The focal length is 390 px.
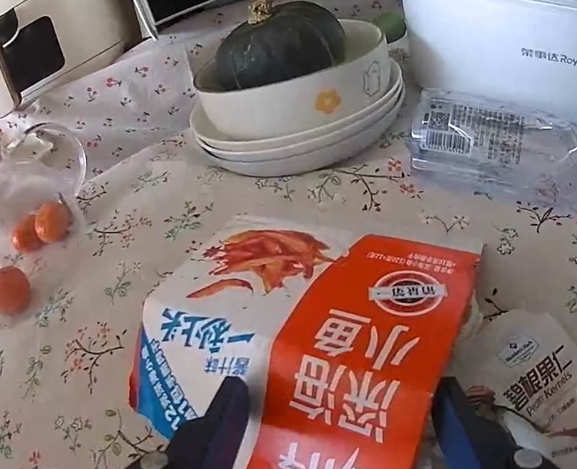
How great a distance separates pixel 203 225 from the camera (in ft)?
0.884

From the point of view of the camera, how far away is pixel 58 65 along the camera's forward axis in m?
0.372

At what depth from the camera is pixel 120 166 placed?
14.87 inches

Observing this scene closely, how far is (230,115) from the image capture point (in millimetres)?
254

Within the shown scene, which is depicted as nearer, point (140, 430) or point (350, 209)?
point (140, 430)

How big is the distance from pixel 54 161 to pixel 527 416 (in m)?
0.468

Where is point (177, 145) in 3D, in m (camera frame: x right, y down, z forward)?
(-0.112, -0.091, 0.372)

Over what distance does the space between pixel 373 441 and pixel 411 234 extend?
14.1 cm

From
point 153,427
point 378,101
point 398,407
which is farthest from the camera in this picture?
point 378,101

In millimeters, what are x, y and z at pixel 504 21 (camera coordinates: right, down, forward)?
(137, -152, 203)

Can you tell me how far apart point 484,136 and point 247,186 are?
0.168 m

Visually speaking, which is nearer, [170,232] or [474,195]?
[474,195]

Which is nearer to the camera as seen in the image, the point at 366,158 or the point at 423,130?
the point at 423,130

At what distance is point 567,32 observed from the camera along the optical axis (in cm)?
18.3

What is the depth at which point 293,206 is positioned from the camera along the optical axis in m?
0.256

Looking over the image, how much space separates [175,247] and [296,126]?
0.114 meters

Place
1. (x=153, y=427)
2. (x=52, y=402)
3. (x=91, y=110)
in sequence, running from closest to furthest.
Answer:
(x=153, y=427), (x=52, y=402), (x=91, y=110)

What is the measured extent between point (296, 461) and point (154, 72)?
39.9cm

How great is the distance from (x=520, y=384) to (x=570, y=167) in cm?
12.2

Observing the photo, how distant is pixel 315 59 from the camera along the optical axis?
24.2cm

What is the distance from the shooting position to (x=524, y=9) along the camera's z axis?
0.618 feet

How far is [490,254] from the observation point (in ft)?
0.620

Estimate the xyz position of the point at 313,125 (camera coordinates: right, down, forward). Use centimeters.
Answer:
(1.5, -7.1, 24.3)
